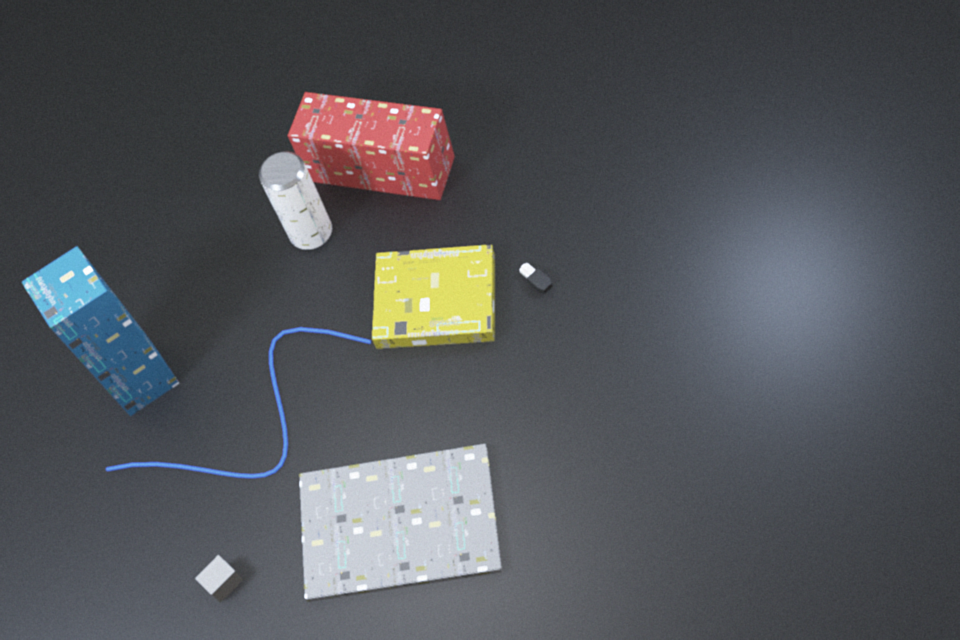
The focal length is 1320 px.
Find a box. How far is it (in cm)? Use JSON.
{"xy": [100, 331], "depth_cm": 136.8}
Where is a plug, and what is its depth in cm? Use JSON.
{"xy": [536, 278], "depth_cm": 150.0}
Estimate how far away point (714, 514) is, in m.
1.35
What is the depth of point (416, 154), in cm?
151.1
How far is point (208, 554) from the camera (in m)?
1.41
